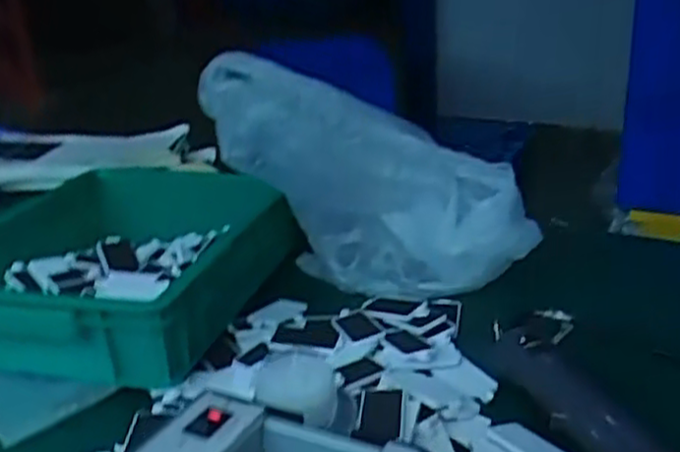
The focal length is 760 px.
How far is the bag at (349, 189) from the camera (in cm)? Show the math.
Edges: (197, 85), (542, 239)
Real size ≈ 34.8 cm
Apparent size = √((542 - 197)² + (239 - 85)²) = 378 px
Distance from the camera = focal length × real size / apparent size = 760 × 34.8 / 378 = 70.0 cm
